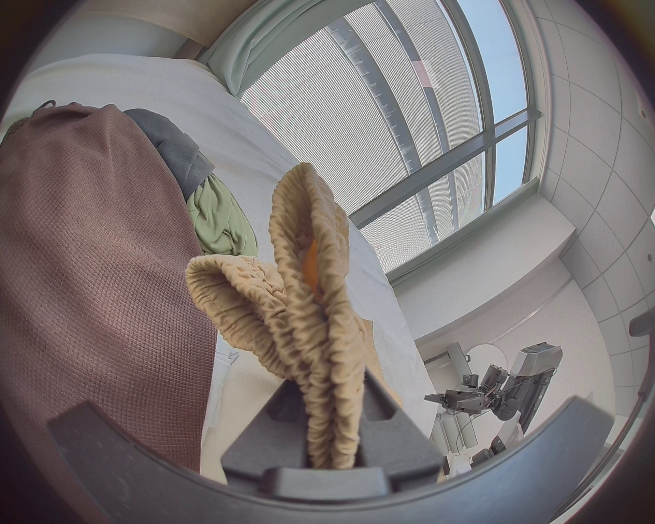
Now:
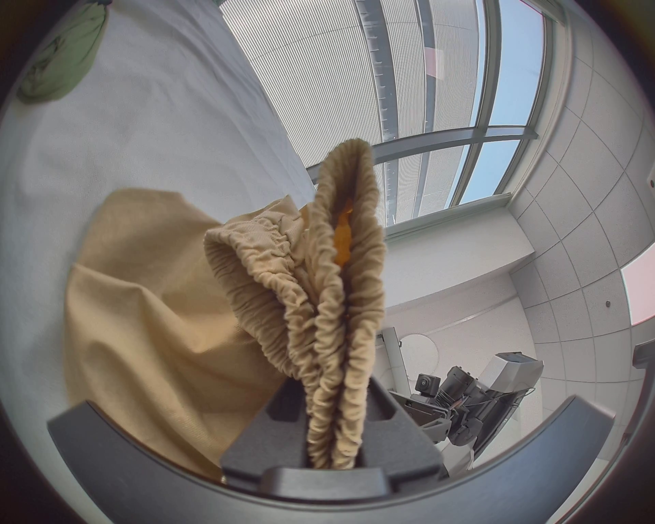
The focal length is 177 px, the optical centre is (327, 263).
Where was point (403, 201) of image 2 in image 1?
[441, 219]
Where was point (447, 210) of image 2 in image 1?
[484, 215]
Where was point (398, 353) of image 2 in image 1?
[466, 367]
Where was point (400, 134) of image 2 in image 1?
[422, 162]
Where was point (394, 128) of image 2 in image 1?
[415, 157]
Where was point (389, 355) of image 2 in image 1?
[457, 370]
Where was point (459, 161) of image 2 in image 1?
[480, 165]
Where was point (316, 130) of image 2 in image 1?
[351, 183]
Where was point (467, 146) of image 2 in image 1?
[483, 153]
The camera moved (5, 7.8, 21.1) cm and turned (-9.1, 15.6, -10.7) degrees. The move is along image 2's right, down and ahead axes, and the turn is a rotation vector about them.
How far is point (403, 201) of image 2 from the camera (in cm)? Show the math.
Match in image 1: (441, 219)
Lens distortion: too large to triangulate
Estimated depth ≈ 172.5 cm
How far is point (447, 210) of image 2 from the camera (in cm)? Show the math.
Match in image 1: (484, 215)
Lens distortion: too large to triangulate
Estimated depth ≈ 185.9 cm
